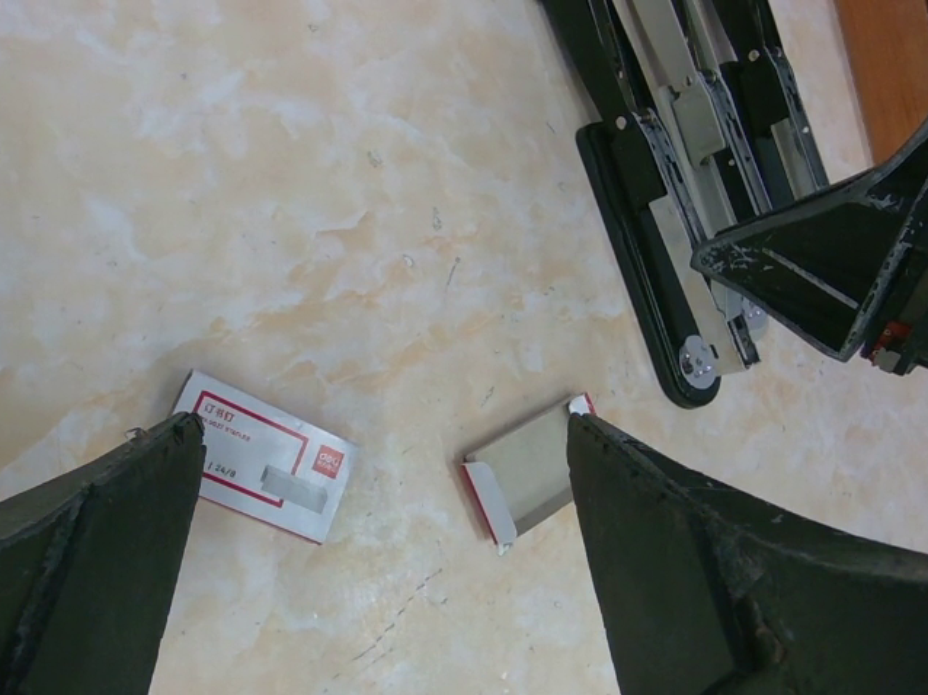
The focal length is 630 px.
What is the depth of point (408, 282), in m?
0.271
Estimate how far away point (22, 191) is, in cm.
21.3
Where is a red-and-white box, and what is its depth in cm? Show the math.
Pixel: (277, 468)
Endpoints: (233, 508), (278, 410)
Size in the image = √((278 - 233)² + (508 - 410)²) = 108 px
Physical size ≈ 3.7 cm
Distance = focal length × physical size / size in the image = 630 × 3.7 / 108 = 21.6 cm
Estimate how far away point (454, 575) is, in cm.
25.9
